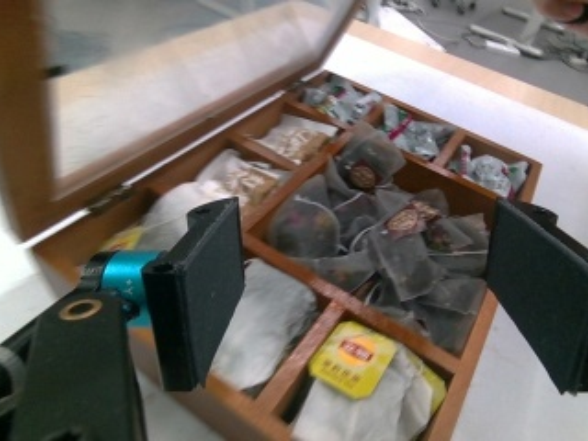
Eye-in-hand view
What distance separates the tea bags near [383, 243] from the yellow sachet near [353, 359]? Answer: Around 0.06m, point to point.
What distance separates the spot at [390, 272] from the spot at [368, 357]? Answer: Around 0.04m, point to point.
What distance separates the spot at [111, 65] from the spot at [421, 147]? Answer: Around 0.21m, point to point.
